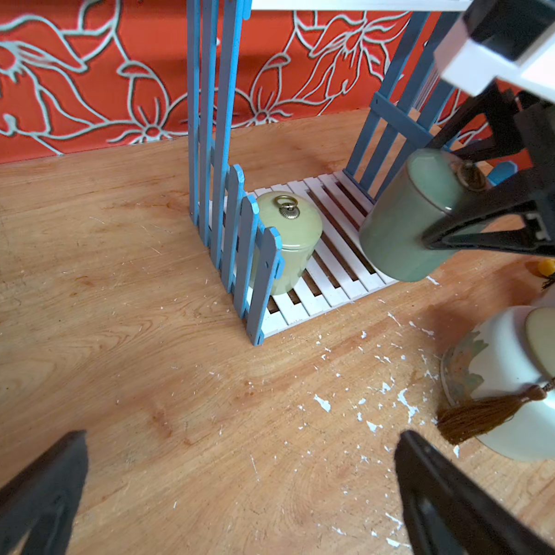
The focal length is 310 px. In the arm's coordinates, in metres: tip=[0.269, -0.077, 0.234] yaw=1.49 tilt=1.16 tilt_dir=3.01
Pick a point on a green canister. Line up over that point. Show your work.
Green canister: pixel (437, 181)
Where the gripper would land: (205, 505)
Gap right in the image ~ 0.166 m
Gap up in the image ~ 0.191 m
Image right, in the arm's axes = (cos(yaw), sin(yaw)) = (cos(1.49), sin(1.49)) = (0.081, 0.997)
Image up, in the arm's axes = (-sin(yaw), cos(yaw)) = (-0.997, 0.081)
Move = gap right * image right + gap up * image up = 0.166 * (0.081, 0.997) + 0.191 * (-0.997, 0.081) = (-0.177, 0.181) m
Target = tip + move = (0.269, -0.077) + (-0.177, 0.181) = (0.092, 0.104) m
Distance to move = sqrt((-0.177)**2 + 0.181**2) = 0.253 m
Lined up already (within 0.02 m)? 0.253 >= 0.02, so no
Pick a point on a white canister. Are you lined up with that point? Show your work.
White canister: pixel (524, 345)
Where the gripper would land: (205, 505)
Gap right in the image ~ 0.281 m
Gap up in the image ~ 0.110 m
Image right, in the arm's axes = (cos(yaw), sin(yaw)) = (cos(1.49), sin(1.49)) = (0.081, 0.997)
Image up, in the arm's axes = (-sin(yaw), cos(yaw)) = (-0.997, 0.081)
Move = gap right * image right + gap up * image up = 0.281 * (0.081, 0.997) + 0.110 * (-0.997, 0.081) = (-0.087, 0.289) m
Target = tip + move = (0.269, -0.077) + (-0.087, 0.289) = (0.182, 0.212) m
Distance to move = sqrt((-0.087)**2 + 0.289**2) = 0.302 m
Lined up (within 0.02 m)? 0.302 >= 0.02, so no
